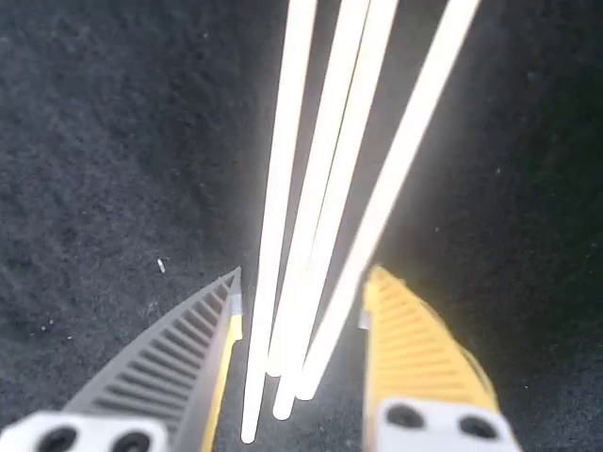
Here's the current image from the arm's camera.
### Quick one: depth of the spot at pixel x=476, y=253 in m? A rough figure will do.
0.14 m.

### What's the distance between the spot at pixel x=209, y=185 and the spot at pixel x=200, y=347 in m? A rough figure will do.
0.06 m.

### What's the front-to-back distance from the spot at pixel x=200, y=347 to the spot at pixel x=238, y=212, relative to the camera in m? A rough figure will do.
0.04 m.

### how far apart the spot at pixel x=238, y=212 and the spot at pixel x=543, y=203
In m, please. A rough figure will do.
0.10 m.

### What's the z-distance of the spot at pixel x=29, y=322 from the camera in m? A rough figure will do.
0.16 m.

